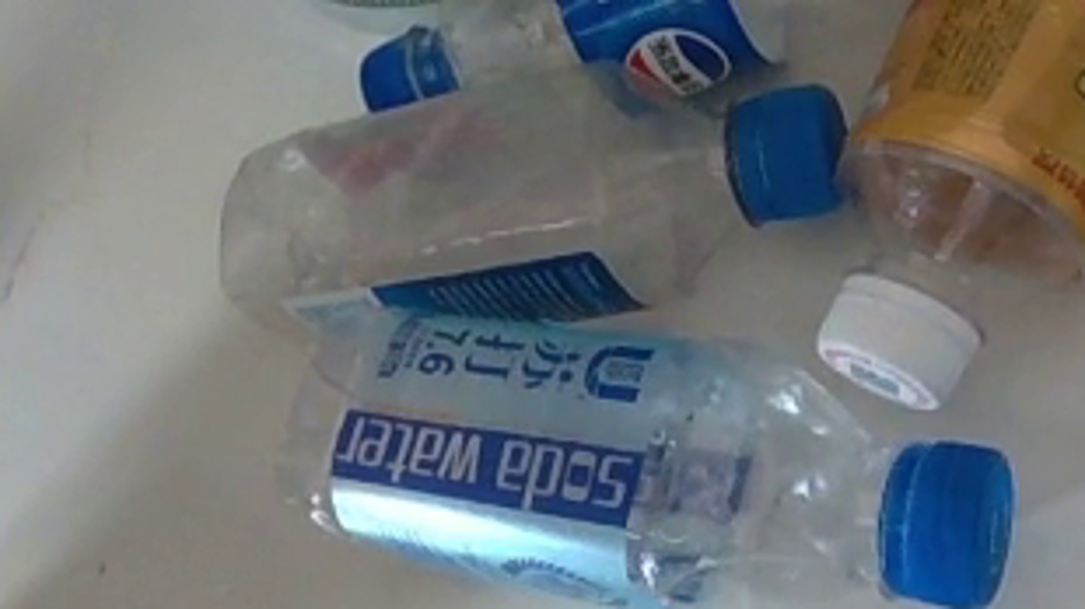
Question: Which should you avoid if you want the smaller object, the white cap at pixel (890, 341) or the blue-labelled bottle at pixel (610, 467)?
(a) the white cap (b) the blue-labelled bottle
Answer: b

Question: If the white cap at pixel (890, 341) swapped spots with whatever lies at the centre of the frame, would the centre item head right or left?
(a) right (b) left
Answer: a

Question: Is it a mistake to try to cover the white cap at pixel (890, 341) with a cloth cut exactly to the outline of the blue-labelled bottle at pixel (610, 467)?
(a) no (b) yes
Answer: a

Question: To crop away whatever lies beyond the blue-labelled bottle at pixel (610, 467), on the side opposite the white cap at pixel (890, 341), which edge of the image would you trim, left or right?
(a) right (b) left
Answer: b

